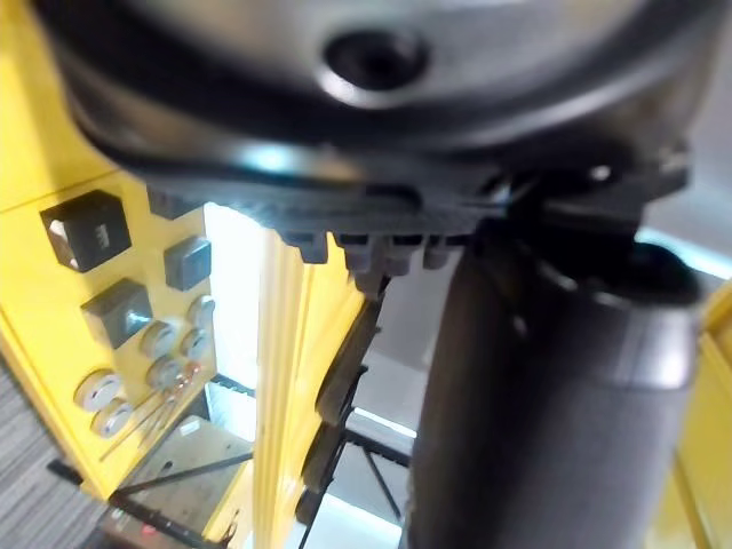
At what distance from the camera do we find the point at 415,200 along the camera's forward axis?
0.196ft

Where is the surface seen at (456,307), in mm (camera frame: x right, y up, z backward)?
(14, -2, -63)

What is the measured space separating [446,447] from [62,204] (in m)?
0.749

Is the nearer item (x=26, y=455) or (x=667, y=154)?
(x=667, y=154)

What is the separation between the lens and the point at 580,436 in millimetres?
48

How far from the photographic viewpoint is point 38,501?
1.007 metres

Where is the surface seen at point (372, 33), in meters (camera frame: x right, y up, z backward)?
(-0.001, 0.031, -0.040)

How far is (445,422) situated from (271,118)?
58 millimetres

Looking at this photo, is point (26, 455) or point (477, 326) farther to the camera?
point (26, 455)

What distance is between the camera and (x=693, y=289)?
0.045 meters

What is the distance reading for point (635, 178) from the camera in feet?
0.167

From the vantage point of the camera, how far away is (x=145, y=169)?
0.169 ft

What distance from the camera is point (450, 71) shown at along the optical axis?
0.042 metres

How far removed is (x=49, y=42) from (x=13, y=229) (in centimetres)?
71.6

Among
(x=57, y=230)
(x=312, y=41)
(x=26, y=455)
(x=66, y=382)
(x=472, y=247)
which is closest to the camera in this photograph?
(x=312, y=41)

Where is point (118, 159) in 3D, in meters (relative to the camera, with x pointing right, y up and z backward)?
(-0.040, 0.020, -0.051)

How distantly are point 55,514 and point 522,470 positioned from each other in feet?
5.466

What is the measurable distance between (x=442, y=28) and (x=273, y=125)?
2.4 cm

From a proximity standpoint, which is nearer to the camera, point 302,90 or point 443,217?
point 302,90

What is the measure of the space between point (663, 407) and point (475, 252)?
0.035 meters

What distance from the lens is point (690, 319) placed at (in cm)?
4.3

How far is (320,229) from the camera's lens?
0.086 meters

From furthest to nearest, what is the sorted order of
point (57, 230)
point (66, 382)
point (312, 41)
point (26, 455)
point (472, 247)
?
point (26, 455) > point (66, 382) > point (57, 230) > point (472, 247) > point (312, 41)
